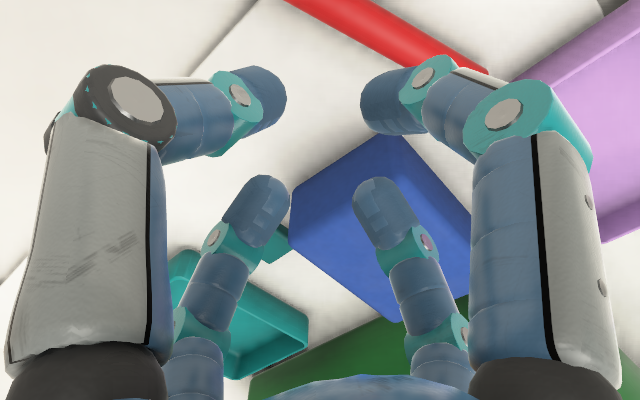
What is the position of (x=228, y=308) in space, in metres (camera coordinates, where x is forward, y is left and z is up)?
(0.119, 0.025, -0.029)

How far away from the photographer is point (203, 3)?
213 millimetres

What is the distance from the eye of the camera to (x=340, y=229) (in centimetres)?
23.7

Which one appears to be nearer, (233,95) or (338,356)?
(233,95)

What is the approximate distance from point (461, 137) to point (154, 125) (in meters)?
0.051

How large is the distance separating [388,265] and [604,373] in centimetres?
8.2

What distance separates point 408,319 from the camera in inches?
4.69

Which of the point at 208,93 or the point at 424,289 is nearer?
the point at 208,93

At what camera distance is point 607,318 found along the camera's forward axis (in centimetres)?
5.0

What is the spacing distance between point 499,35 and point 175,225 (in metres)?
0.233

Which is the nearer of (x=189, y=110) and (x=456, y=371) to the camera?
(x=189, y=110)

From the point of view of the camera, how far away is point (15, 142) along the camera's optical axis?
27.1 cm

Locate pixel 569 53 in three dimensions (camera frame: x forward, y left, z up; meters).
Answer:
(0.207, -0.117, 0.069)

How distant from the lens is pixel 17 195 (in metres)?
0.302

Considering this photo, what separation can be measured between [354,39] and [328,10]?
0.019m

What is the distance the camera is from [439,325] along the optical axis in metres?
0.114

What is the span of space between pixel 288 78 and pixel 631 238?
0.867 feet

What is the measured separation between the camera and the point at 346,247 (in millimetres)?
247

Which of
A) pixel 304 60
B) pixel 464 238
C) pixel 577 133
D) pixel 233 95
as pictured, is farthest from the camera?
pixel 464 238

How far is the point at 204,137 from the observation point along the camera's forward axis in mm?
82

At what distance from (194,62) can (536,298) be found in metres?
0.222

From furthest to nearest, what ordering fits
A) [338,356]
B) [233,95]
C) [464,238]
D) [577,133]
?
[338,356]
[464,238]
[233,95]
[577,133]

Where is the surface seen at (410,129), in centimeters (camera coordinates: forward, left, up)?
(10.2, -2.1, 1.6)
